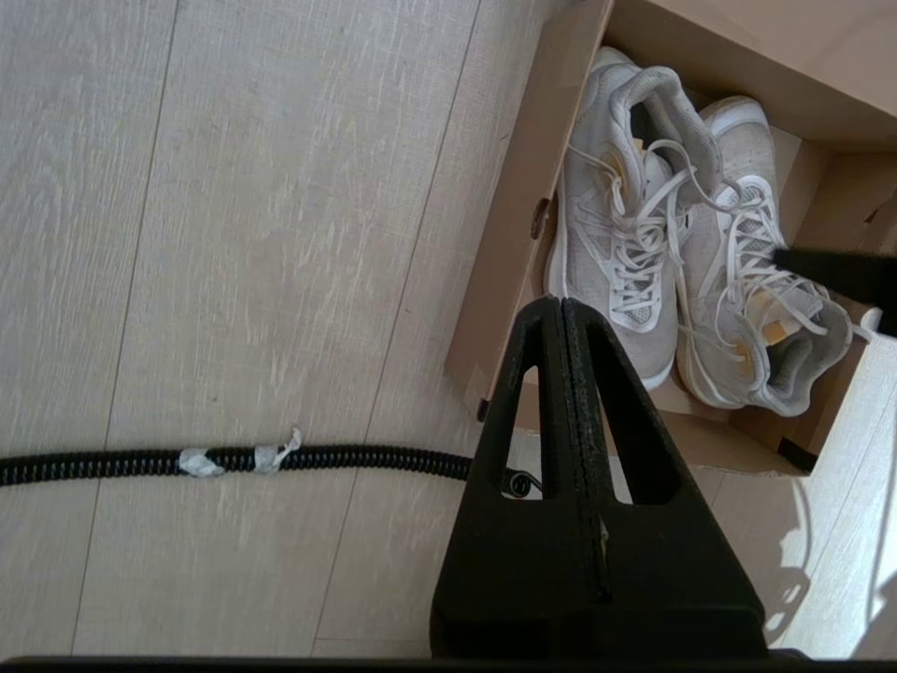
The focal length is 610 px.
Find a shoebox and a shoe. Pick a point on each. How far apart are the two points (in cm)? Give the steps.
Shoebox: pixel (874, 76), depth: about 47.5 cm
Shoe: pixel (765, 335), depth: about 49.9 cm
Difference in the image plane: about 21.7 cm
Depth difference = 49.9 - 47.5 = 2.4 cm
Total distance = sqrt(difference in the image plane^2 + depth difference^2) = sqrt(21.7^2 + 2.4^2) = 21.8 cm
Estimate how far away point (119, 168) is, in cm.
44.0
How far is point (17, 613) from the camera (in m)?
0.505
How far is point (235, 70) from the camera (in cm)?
44.5
